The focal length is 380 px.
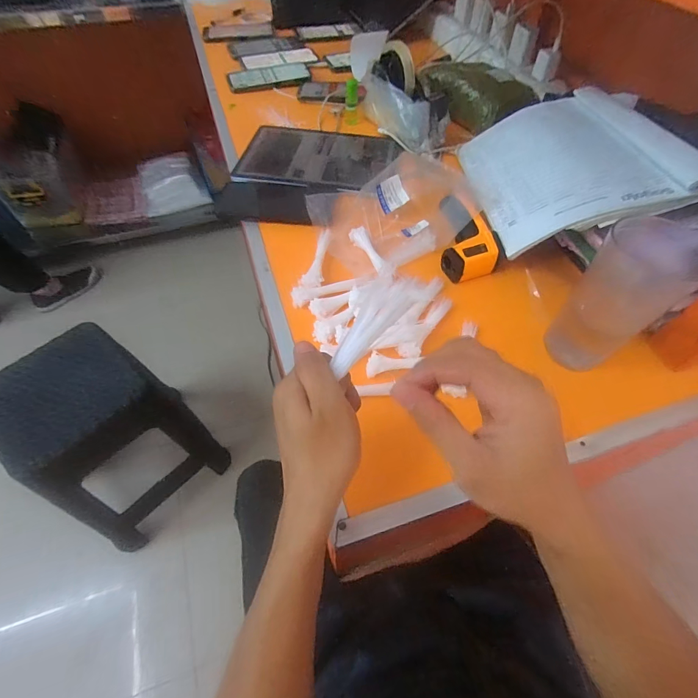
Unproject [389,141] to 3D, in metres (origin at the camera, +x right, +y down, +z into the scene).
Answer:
(0.070, -0.356, 0.653)

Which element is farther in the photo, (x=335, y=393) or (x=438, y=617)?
(x=438, y=617)

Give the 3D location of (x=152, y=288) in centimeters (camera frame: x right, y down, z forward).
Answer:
(-94.0, -29.0, 181.3)

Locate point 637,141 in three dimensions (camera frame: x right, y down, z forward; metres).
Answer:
(0.357, -0.257, 0.470)

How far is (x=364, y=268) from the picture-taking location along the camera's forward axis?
484mm

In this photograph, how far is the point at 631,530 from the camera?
2.842 feet

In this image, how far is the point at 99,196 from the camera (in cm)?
165.1

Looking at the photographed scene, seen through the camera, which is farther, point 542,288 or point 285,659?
point 542,288

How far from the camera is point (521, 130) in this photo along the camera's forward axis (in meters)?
0.566

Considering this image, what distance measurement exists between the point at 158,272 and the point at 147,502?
1118mm

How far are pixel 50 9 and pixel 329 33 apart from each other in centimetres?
105.2

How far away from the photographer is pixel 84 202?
1621 millimetres

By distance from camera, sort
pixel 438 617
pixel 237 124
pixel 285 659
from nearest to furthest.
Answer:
pixel 285 659
pixel 438 617
pixel 237 124

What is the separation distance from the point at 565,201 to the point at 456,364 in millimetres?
363

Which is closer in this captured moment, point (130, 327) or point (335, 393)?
point (335, 393)

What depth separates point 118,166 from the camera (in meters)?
1.661

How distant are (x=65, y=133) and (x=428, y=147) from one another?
65.46 inches

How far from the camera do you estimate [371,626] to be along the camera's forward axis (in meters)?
0.484

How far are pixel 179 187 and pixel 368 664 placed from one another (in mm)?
1877

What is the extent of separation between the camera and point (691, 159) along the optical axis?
0.419m

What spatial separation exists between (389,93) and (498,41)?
1.075 ft

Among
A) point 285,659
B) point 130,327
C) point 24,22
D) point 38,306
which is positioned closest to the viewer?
point 285,659

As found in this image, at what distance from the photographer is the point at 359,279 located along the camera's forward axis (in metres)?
0.470
